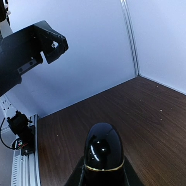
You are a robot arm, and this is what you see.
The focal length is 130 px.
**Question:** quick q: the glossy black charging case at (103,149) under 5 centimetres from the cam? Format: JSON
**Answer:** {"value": false}

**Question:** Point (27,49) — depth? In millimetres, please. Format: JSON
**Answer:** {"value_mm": 172}

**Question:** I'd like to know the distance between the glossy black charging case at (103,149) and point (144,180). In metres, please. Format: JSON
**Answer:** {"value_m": 0.313}

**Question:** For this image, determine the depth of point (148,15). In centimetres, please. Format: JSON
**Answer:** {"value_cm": 56.7}

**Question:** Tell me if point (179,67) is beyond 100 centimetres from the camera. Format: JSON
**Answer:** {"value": false}

